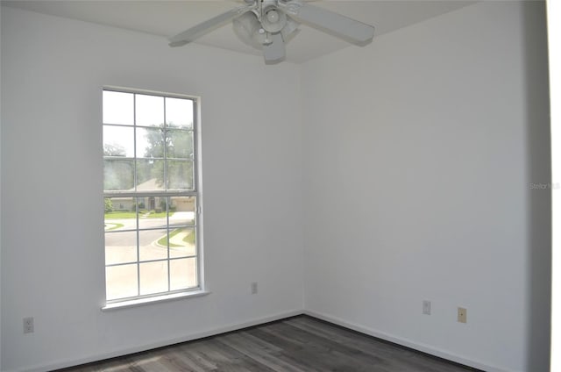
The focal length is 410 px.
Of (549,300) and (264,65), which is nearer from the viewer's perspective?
(549,300)

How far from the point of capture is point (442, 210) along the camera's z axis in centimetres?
328

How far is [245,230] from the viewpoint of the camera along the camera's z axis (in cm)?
417

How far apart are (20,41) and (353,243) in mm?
3224

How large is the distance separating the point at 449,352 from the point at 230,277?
6.62ft

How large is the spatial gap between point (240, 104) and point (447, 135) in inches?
78.1

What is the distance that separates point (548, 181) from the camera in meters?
2.70

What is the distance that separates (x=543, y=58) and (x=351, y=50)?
172cm

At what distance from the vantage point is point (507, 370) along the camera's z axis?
9.39 feet

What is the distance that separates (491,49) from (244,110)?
2246mm

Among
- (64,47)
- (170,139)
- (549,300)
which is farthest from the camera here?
(170,139)

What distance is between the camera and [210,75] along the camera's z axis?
3.94m

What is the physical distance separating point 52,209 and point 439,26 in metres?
3.32

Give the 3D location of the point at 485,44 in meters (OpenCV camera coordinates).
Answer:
(1.48, -1.02, 2.99)

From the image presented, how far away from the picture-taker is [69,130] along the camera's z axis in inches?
127

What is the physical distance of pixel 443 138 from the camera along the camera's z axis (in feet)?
10.7

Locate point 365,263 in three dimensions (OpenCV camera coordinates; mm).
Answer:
(797, 731, 3889)

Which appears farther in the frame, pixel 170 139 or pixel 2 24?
pixel 170 139

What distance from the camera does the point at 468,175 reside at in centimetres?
310

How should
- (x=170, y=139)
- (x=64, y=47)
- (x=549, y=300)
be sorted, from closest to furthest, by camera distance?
(x=549, y=300) → (x=64, y=47) → (x=170, y=139)

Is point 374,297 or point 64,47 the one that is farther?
point 374,297

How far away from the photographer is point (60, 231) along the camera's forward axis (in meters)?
3.17

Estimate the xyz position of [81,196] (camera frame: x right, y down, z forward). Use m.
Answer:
(-1.57, 0.09, 3.26)
